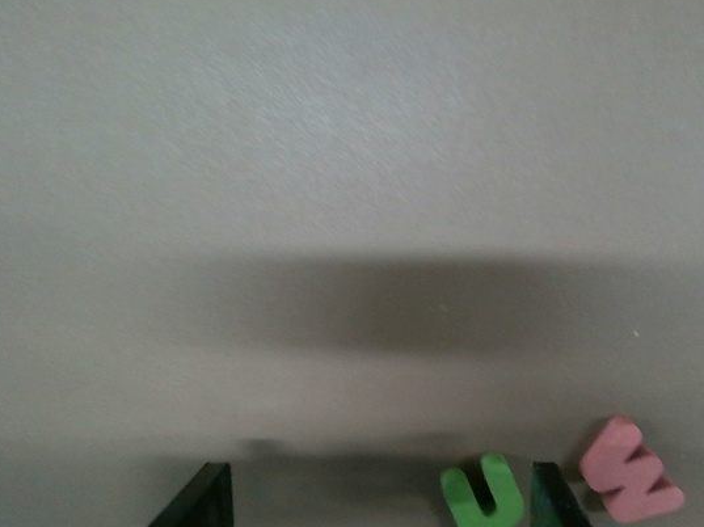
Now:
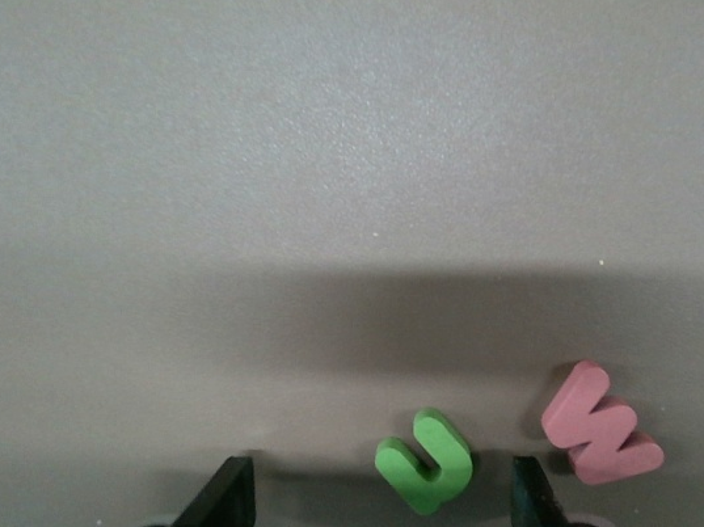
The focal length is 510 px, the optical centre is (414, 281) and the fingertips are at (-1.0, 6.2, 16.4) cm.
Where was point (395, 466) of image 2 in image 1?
[459, 495]
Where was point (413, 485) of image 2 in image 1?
[470, 515]
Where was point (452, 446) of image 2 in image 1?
[512, 490]
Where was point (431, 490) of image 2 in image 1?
[484, 523]
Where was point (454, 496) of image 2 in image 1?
out of view
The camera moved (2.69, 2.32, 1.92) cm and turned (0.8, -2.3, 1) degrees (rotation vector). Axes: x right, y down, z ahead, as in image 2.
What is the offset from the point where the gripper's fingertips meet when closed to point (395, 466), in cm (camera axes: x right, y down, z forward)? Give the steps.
Match in image 1: (459, 495)
Lens distortion: small
Without the rotation = (459, 495) rotated by (-0.8, 2.3, -1) degrees = (484, 503)
Disparity in x = 484 - 395 = 89 px
Pixels from centre = 484 - 414 = 70 px
Depth = (focal length · move right - pixels from centre · move ahead) / disparity = (510 · 2.69 - 70 · 1.92) / 89 = (1371.9 - 134.4) / 89 = 1237.5 / 89 = 13.9 cm
Right of the camera = (x - centre x) · depth / focal length = (395 - 414) · 13.9 / 510 = -0.5 cm
Down from the camera = (y - centre y) · depth / focal length = (466 - 281) · 13.9 / 510 = 5.0 cm
Offset = (right, down, depth) - fingertips = (-0.5, 5.0, 13.9) - (-1.0, 6.2, 16.4) = (0.5, -1.2, -2.5) cm
Between the fingers? maybe
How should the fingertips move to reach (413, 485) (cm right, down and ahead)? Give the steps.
Match in image 1: (470, 515)
Lens distortion: small
Without the rotation = (470, 515) rotated by (-0.8, 2.3, -1) degrees = (495, 524)
Disparity in x = 495 - 413 = 82 px
Pixels from centre = 495 - 414 = 81 px
Depth = (focal length · move right - pixels from centre · move ahead) / disparity = (510 · 2.69 - 81 · 1.92) / 82 = (1371.9 - 155.52) / 82 = 1216.38 / 82 = 14.8 cm
Right of the camera = (x - centre x) · depth / focal length = (413 - 414) · 14.8 / 510 = 0.0 cm
Down from the camera = (y - centre y) · depth / focal length = (485 - 281) · 14.8 / 510 = 5.9 cm
Offset = (right, down, depth) - fingertips = (0.0, 5.9, 14.8) - (-1.0, 6.2, 16.4) = (1.0, -0.3, -1.6) cm
Between the fingers? yes
